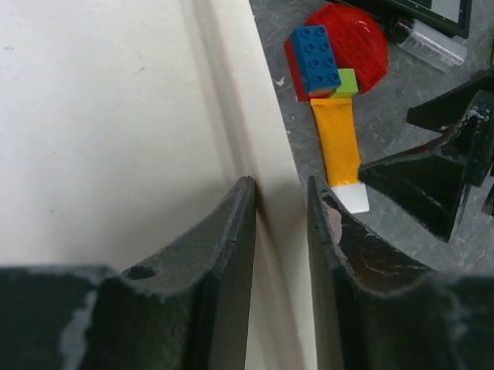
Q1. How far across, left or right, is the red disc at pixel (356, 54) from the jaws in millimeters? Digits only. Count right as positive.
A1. 76

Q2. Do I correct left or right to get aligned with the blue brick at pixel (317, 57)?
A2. right

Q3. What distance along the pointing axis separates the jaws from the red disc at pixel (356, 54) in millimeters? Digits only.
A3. 263

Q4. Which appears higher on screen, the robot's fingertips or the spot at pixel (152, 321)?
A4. the robot's fingertips

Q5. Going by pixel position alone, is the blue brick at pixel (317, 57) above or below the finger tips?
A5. above

